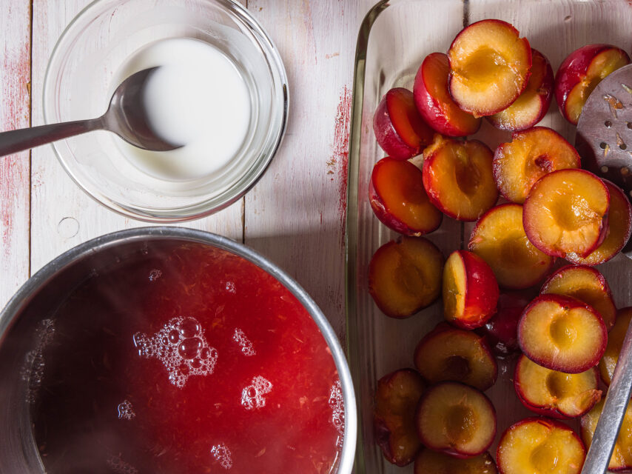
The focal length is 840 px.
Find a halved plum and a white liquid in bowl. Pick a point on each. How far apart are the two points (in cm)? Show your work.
Halved plum: at (398, 415), depth ≈ 38.7 cm
White liquid in bowl: at (191, 108), depth ≈ 41.0 cm
Difference in the image plane ≈ 17.6 cm
Depth difference = 41.0 - 38.7 = 2.3 cm
Straight-line distance = sqrt(difference in the image plane^2 + depth difference^2) = sqrt(17.6^2 + 2.3^2) = 17.7 cm
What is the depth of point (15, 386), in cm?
36.5
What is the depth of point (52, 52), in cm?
41.3
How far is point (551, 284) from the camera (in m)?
0.395
